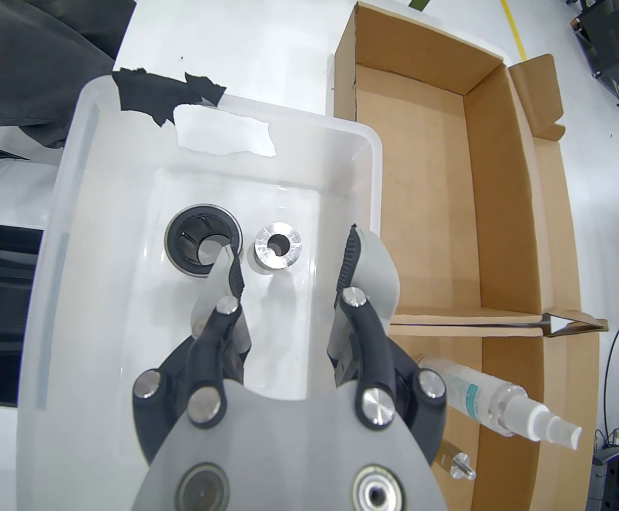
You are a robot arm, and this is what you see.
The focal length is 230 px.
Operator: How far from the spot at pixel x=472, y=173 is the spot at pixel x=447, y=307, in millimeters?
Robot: 189 mm.
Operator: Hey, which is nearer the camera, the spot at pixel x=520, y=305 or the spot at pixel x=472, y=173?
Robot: The spot at pixel x=520, y=305.
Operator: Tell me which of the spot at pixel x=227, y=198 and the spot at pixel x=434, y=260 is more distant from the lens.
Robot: The spot at pixel x=434, y=260.
